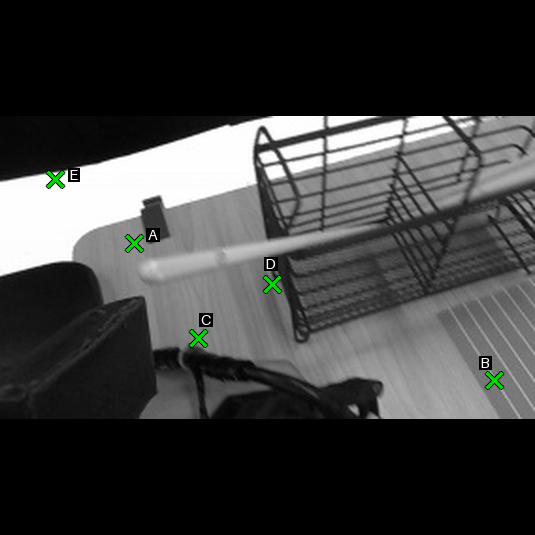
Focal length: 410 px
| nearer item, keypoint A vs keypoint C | keypoint C |
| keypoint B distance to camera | 0.27 metres |
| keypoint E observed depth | 1.46 metres |
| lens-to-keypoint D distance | 0.34 metres |
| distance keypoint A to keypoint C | 0.12 metres |
